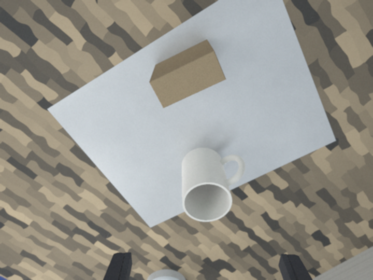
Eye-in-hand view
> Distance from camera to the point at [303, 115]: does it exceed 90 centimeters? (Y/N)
N
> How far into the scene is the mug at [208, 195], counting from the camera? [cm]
47.6 centimeters
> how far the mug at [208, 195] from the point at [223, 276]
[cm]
27.4 centimeters
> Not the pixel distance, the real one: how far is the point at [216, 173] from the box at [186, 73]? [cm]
16.2 centimeters
